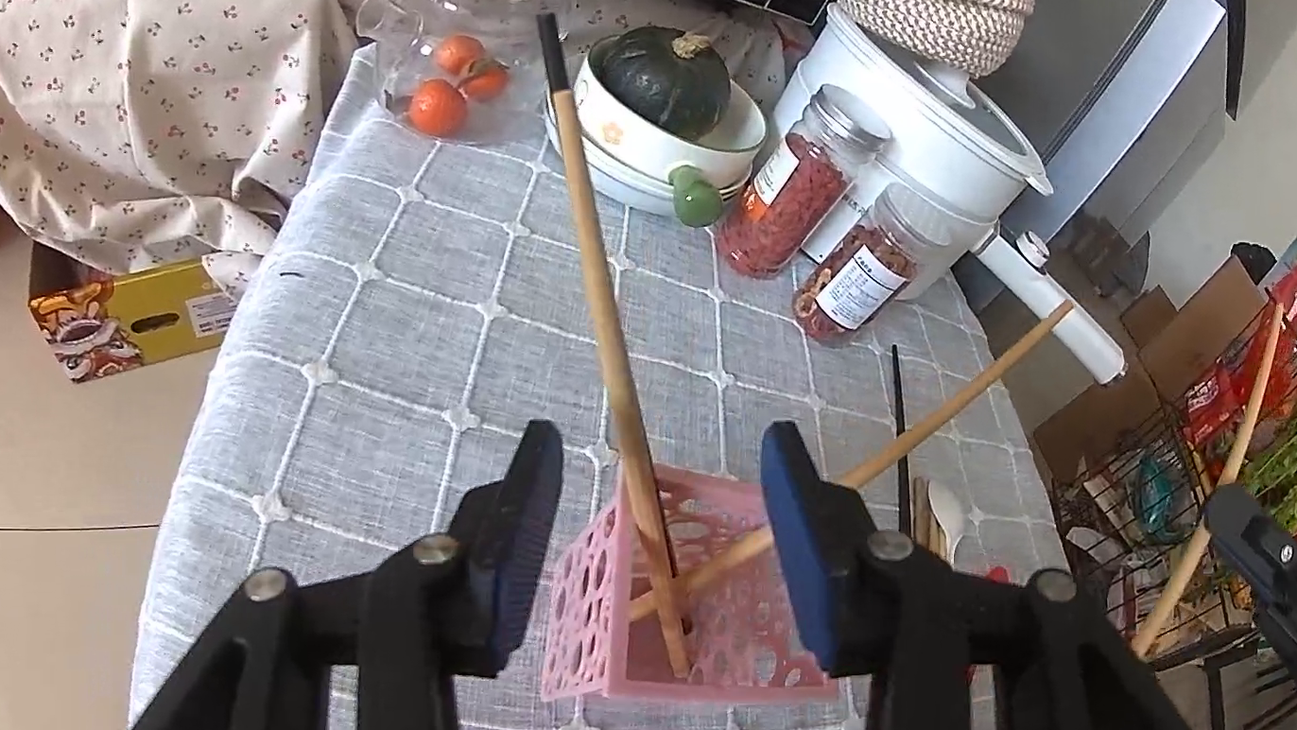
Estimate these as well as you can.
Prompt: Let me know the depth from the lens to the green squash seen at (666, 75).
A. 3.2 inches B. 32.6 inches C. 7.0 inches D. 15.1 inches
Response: D. 15.1 inches

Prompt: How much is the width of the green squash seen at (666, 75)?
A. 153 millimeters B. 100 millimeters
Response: B. 100 millimeters

